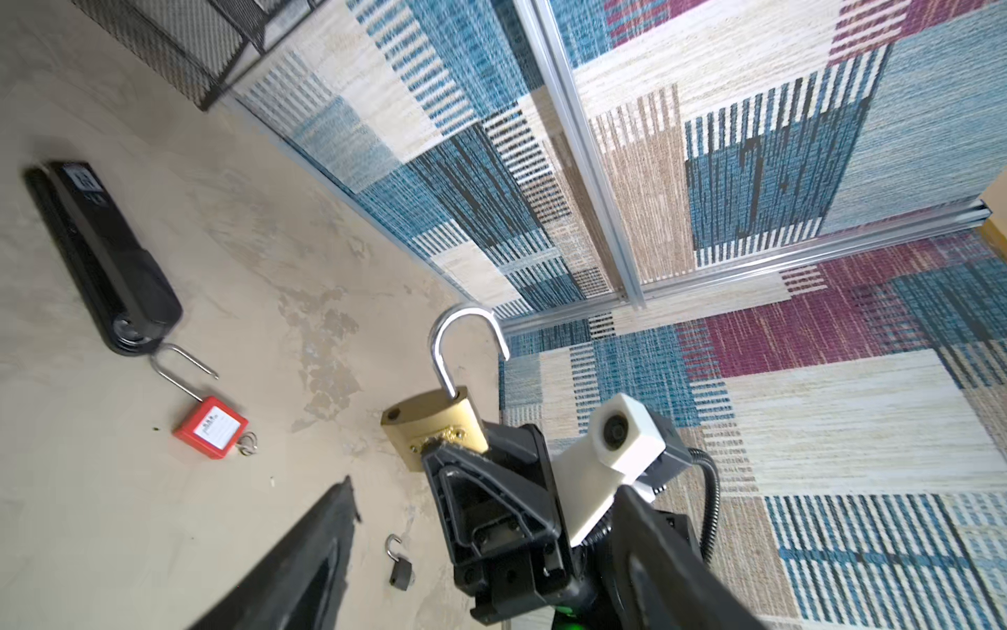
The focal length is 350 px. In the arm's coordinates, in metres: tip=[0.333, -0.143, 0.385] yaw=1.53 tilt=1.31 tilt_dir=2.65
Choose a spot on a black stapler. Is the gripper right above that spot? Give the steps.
Black stapler: pixel (127, 294)
Going straight down, the gripper lands at: (35, 542)
Offset right in the picture ≈ -0.038 m (measured parallel to the ground, though from here the point appears right of the landing spot)
Offset up in the picture ≈ 0.154 m
Picture right, in the arm's axes = (cos(yaw), sin(yaw)) = (cos(1.53), sin(1.53)) = (0.041, 0.999)
Picture up, in the arm's axes = (-sin(yaw), cos(yaw)) = (-0.999, 0.041)
Move = offset right * picture right + offset up * picture up = -0.038 * (0.041, 0.999) + 0.154 * (-0.999, 0.041) = (-0.155, -0.032) m
New position = tip + move = (0.333, -0.143) + (-0.155, -0.032) = (0.178, -0.175) m
Distance to move = sqrt((-0.155)^2 + (-0.032)^2) = 0.158 m
Lined up (within 0.02 m)? 0.158 >= 0.02, so no
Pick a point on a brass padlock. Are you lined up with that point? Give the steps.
Brass padlock: pixel (435, 416)
Going straight down, the gripper lands at: (35, 542)
Offset right in the picture ≈ 0.048 m
Offset up in the picture ≈ 0.045 m
Picture right, in the arm's axes = (cos(yaw), sin(yaw)) = (cos(1.53), sin(1.53)) = (0.041, 0.999)
Picture up, in the arm's axes = (-sin(yaw), cos(yaw)) = (-0.999, 0.041)
Move = offset right * picture right + offset up * picture up = 0.048 * (0.041, 0.999) + 0.045 * (-0.999, 0.041) = (-0.043, 0.050) m
New position = tip + move = (0.333, -0.143) + (-0.043, 0.050) = (0.290, -0.093) m
Distance to move = sqrt((-0.043)^2 + 0.050^2) = 0.066 m
Lined up (within 0.02 m)? 0.066 >= 0.02, so no
